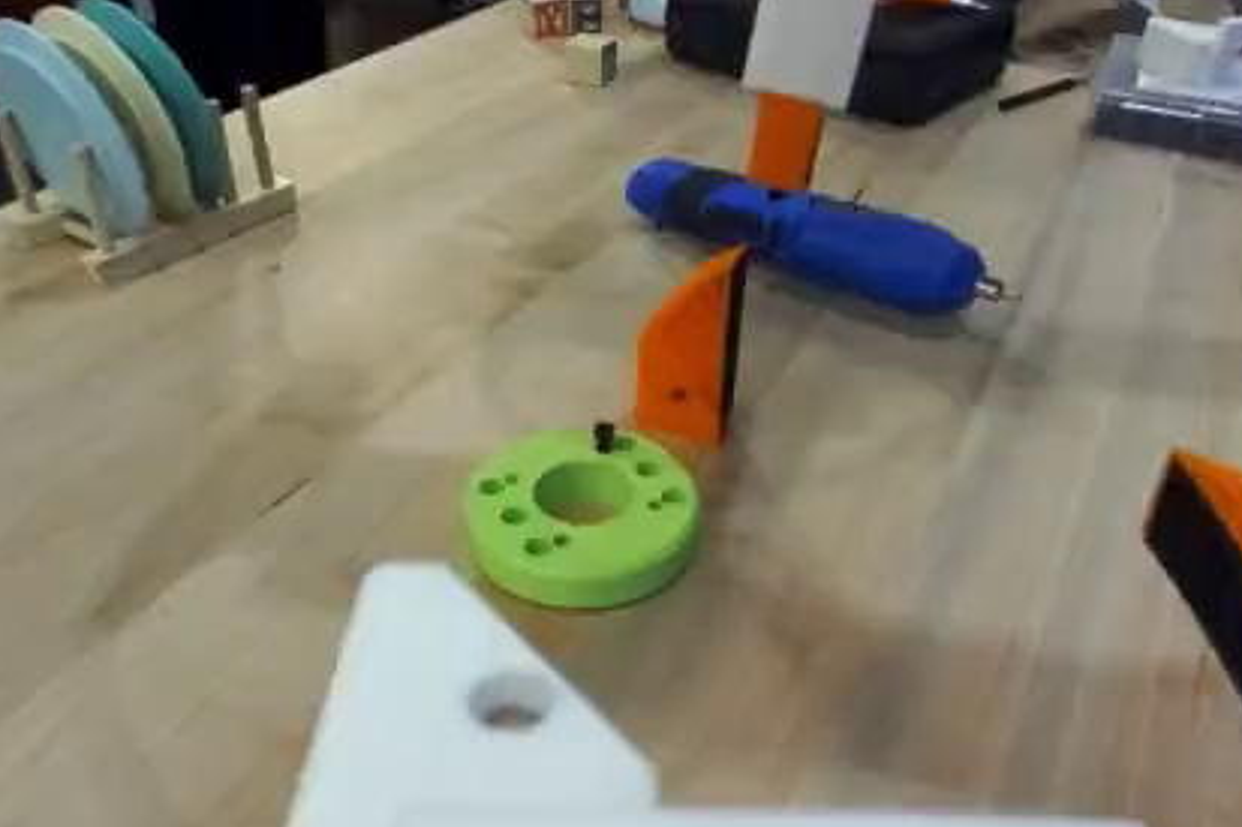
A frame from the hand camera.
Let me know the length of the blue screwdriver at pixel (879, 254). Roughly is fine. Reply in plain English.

At its longest, the blue screwdriver at pixel (879, 254) measures roughly 0.22 m.

